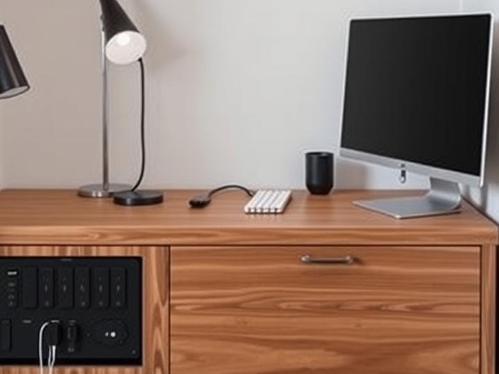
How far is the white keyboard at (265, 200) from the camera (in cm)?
264.8
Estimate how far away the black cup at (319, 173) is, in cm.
281.2
